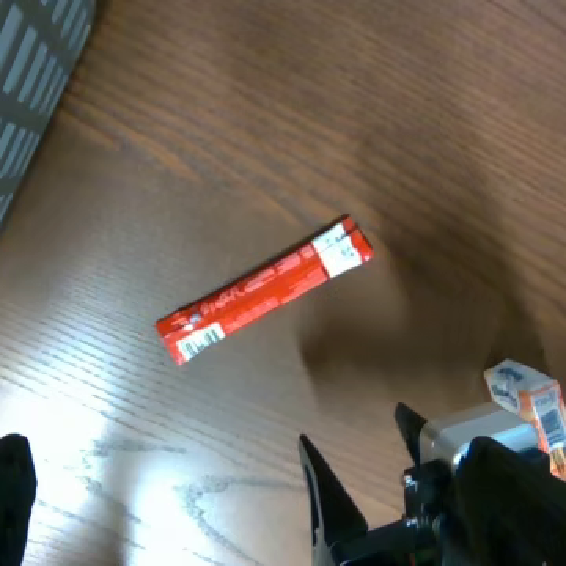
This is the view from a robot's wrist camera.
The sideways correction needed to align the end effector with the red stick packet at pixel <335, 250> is 2.6in right.
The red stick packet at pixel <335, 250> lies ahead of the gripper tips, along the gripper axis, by 10.3in.
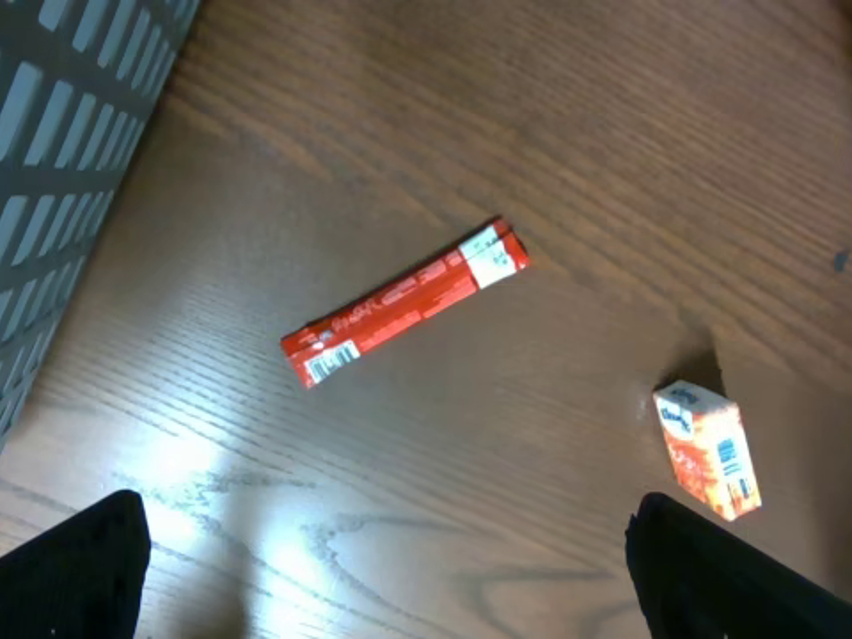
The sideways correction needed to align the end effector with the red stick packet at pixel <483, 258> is 2.4in right.
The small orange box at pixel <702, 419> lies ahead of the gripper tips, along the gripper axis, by 8.2in.
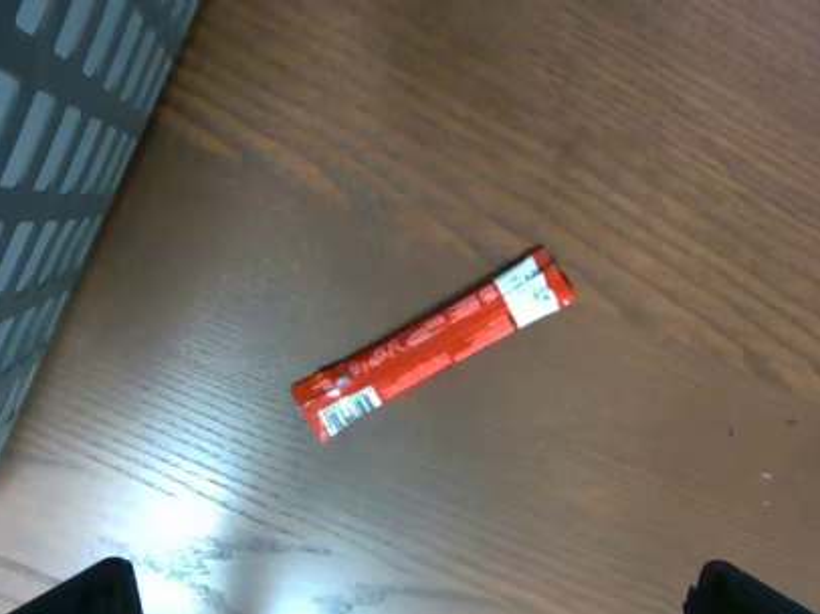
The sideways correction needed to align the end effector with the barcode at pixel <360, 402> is 1.0in left.
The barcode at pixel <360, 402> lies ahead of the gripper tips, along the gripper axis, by 9.4in.
